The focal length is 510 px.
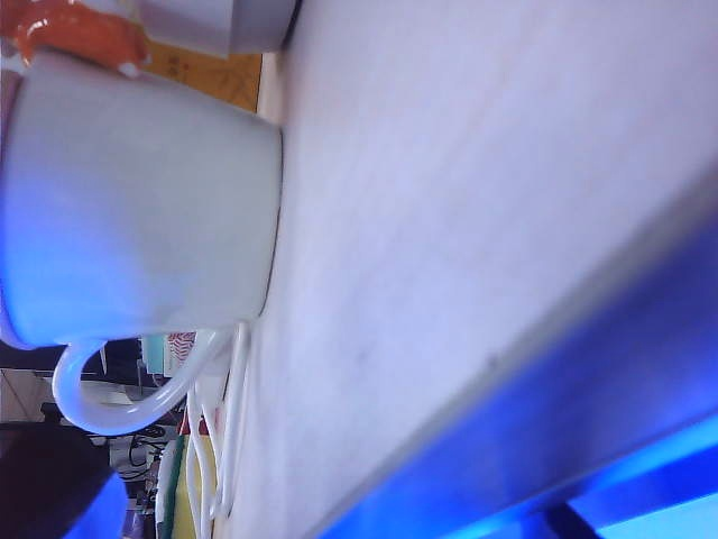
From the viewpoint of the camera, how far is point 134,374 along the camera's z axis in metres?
1.311

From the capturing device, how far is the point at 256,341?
0.196m

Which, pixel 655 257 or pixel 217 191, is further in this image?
pixel 217 191

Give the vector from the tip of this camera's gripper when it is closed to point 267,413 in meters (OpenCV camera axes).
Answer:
(-0.020, 0.006, 0.055)

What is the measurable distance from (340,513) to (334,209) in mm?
50

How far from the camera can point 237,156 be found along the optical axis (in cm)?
16.0

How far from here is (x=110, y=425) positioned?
192 millimetres

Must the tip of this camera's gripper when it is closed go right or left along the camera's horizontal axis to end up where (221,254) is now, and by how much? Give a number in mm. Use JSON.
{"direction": "left", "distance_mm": 36}

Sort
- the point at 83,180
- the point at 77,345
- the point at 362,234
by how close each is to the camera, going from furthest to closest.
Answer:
the point at 77,345 → the point at 83,180 → the point at 362,234

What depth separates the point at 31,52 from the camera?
0.144 m

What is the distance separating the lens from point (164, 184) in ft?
0.488

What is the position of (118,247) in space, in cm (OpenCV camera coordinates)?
(-7.1, -0.6, 14.6)

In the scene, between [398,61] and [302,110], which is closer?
[398,61]

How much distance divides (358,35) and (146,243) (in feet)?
0.307

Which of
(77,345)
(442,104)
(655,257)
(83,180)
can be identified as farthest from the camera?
(77,345)

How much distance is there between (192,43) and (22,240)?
8.4 cm

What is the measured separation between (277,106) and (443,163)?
171 millimetres

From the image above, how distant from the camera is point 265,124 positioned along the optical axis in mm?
175

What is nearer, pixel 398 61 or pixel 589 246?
pixel 589 246

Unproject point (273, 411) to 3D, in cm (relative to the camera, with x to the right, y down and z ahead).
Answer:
(-2.5, 3.9, 13.9)

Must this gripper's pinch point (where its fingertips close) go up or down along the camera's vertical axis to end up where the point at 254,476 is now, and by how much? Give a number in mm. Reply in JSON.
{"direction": "down", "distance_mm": 30}

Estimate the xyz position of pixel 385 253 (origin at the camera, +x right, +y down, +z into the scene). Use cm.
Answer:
(0.2, -0.2, 6.4)

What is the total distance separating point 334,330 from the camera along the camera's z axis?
8.4cm

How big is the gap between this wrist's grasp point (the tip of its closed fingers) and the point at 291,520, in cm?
1.6

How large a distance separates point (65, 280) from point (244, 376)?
0.313ft

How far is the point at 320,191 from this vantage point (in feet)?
0.349

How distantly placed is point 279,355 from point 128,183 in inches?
2.55
